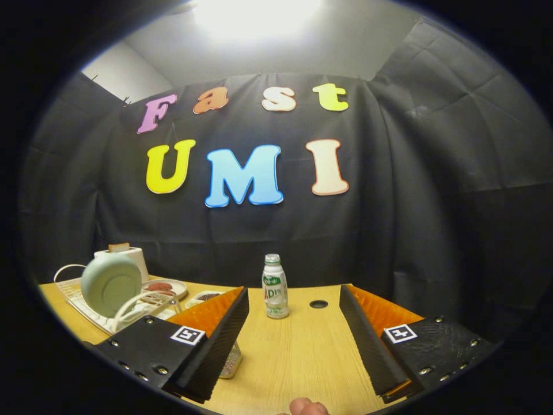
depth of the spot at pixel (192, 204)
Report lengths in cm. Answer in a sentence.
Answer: Its depth is about 80.3 centimeters.
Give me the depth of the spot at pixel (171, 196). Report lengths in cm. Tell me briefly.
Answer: About 80.9 centimeters.
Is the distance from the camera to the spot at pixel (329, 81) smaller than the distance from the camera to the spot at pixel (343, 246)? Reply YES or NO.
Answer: NO
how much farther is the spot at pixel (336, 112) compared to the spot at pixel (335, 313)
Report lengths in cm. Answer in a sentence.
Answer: My estimate is 42.5 centimeters.
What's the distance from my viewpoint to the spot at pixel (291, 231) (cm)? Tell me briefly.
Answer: 77.5 centimeters from the camera.
